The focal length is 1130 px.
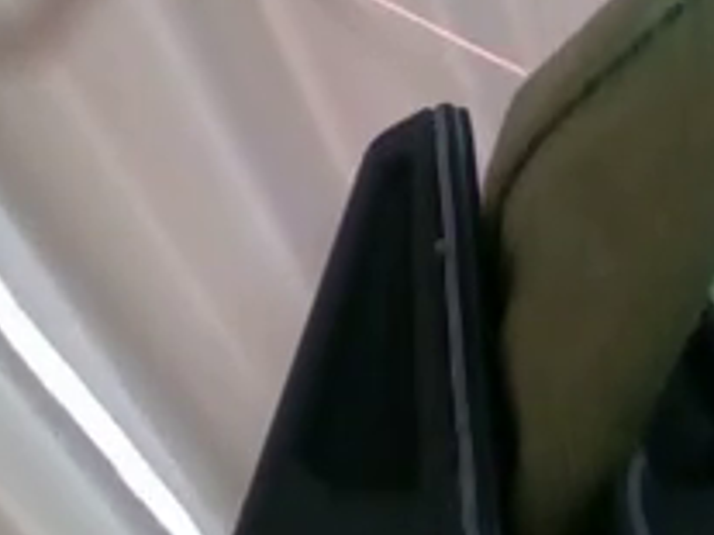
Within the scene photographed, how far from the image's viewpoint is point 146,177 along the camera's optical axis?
0.841m

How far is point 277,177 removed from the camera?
0.901 meters

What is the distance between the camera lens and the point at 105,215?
0.839 meters

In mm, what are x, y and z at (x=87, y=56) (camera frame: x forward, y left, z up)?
(767, 183, 144)

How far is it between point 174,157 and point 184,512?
355mm

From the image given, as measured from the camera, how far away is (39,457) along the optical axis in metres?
0.927

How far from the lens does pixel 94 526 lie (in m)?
0.998

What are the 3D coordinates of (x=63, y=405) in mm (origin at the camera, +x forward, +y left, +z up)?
(904, 230, -106)

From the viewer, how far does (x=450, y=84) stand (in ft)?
3.027

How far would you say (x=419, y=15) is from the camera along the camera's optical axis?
0.869 meters

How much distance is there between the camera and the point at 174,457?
97.9 cm

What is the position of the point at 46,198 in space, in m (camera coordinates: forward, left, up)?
(0.797, 0.217, 0.050)

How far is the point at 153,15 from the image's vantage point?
76.4 cm
